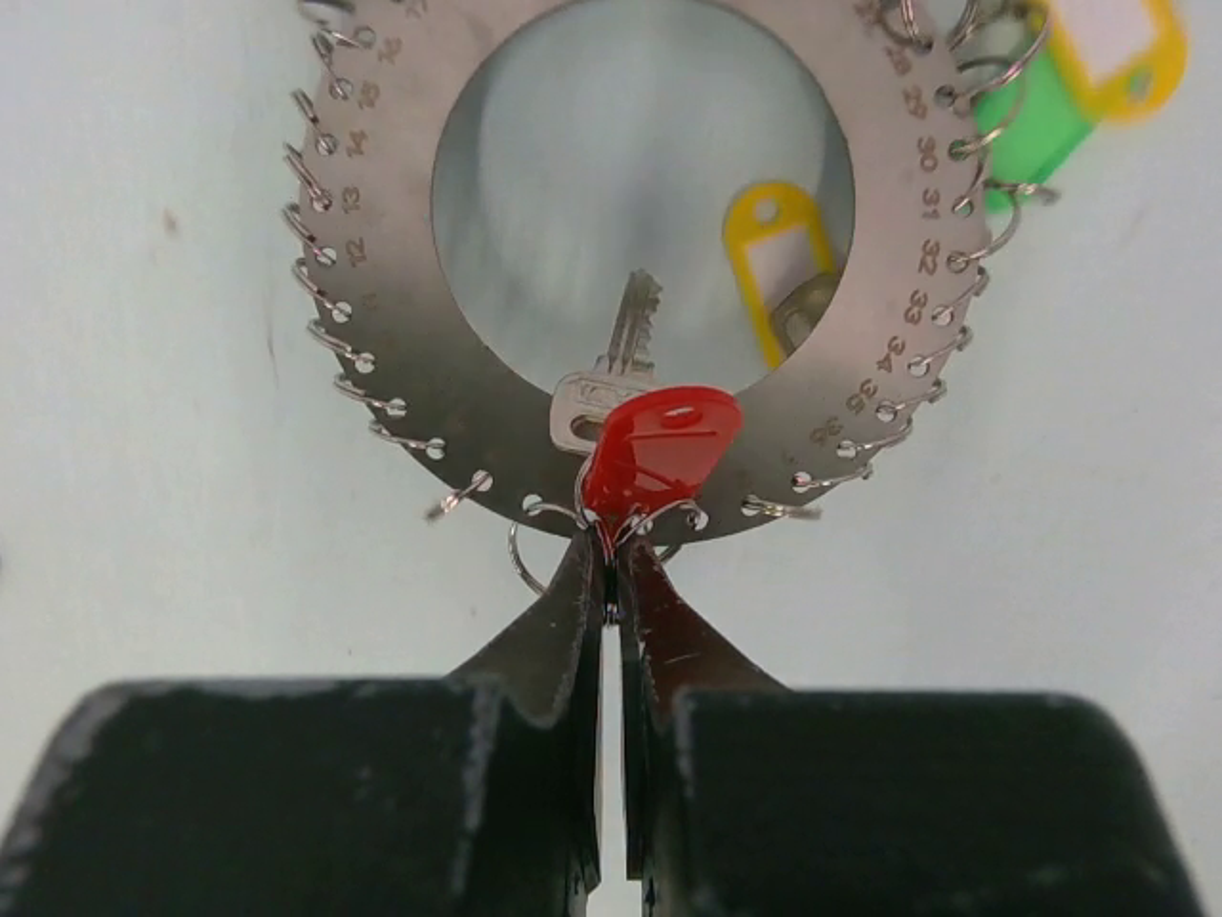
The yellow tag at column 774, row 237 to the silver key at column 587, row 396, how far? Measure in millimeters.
Approx. 56 mm
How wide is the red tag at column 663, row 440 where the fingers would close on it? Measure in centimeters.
Approx. 3.3 cm
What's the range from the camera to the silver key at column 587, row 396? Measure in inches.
Approx. 6.1 in
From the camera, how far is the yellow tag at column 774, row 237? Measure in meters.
Approx. 0.167 m
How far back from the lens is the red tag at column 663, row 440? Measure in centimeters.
Approx. 13.6 cm
